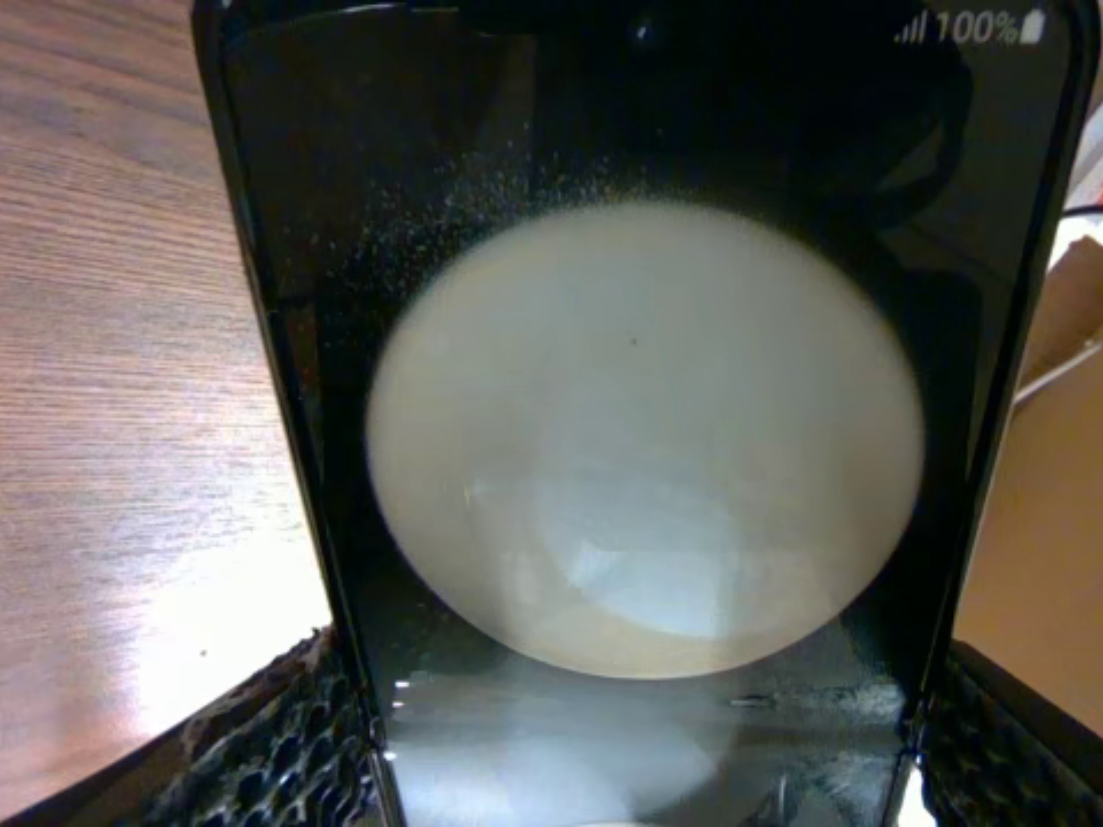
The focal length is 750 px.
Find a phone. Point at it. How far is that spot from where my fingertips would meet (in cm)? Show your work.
Where the fingertips would meet: at (649, 678), depth ≈ 9.5 cm
Phone: at (862, 125), depth ≈ 6.5 cm
Ahead = object depth - fingertip depth = 6.5 - 9.5 = -3.0 cm
Right of the fingertips ≈ 1.9 cm
Down from the fingertips ≈ -5.9 cm
Distance = √(ahead² + right² + down²) = √((-3.0)² + 1.9² + (-5.9)²) = 6.9 cm
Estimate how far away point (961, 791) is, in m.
0.087
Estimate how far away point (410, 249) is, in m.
0.070
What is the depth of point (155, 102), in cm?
15.8
